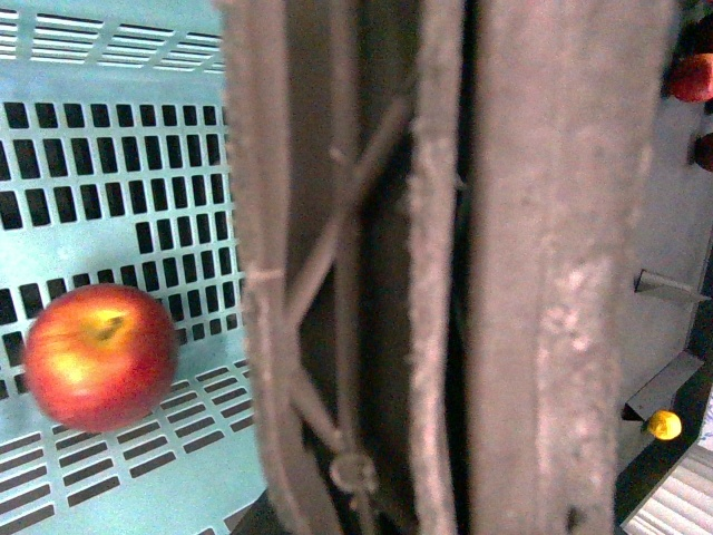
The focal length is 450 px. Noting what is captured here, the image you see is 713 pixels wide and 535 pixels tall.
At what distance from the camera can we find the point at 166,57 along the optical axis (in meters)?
0.248

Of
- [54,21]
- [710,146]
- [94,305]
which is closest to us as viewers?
[54,21]

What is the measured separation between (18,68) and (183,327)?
177 millimetres

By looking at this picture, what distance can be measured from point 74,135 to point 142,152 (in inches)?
1.45

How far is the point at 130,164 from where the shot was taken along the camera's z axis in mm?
276

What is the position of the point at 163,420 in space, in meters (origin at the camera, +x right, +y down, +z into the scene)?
(-0.115, 0.088, 0.265)

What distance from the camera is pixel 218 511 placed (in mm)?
213

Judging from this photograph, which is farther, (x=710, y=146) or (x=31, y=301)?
(x=710, y=146)

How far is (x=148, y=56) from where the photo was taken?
0.793 feet

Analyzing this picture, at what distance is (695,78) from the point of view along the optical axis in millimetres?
723

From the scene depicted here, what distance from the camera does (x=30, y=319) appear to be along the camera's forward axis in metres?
0.259

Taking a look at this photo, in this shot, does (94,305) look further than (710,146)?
No

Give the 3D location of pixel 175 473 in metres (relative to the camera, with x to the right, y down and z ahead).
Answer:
(-0.094, 0.104, 0.229)

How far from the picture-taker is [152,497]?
0.216 metres

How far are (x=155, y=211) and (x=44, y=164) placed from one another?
0.064 meters

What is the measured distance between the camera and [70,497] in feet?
0.693

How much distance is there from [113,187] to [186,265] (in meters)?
0.069
